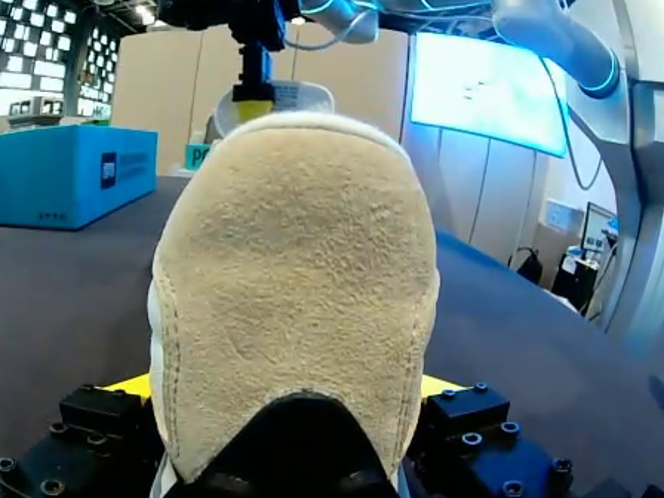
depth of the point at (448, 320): 10.1 in
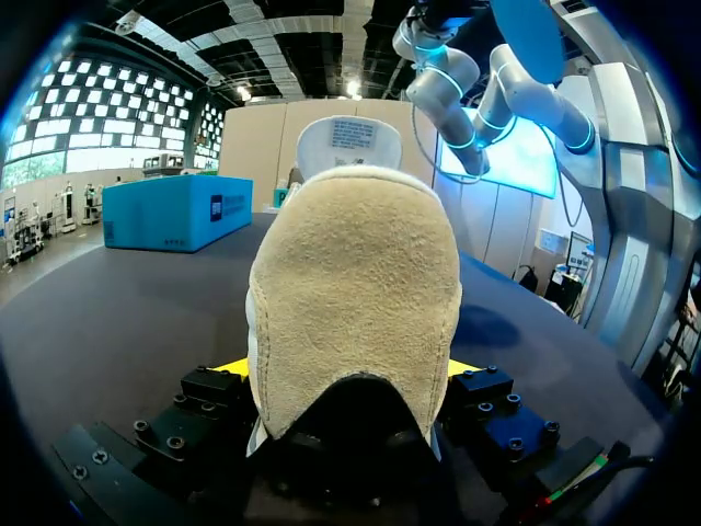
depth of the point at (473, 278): 15.3 in
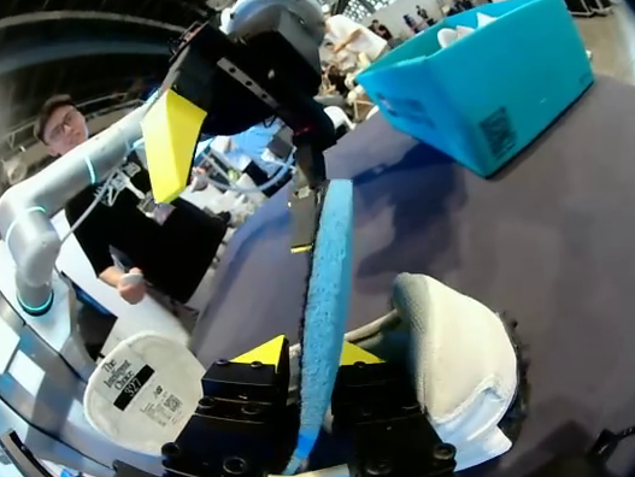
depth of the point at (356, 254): 12.3 in
